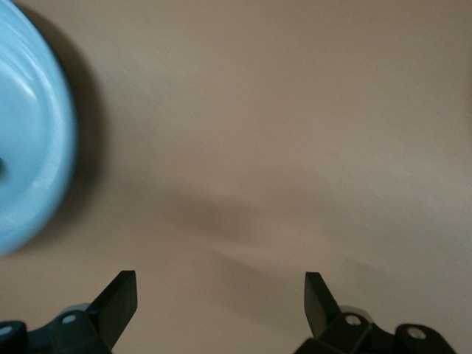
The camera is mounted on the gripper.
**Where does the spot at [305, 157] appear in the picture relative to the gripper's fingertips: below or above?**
above

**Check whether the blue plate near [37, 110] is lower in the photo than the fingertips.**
no

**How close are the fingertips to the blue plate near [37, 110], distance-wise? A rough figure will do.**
18 cm

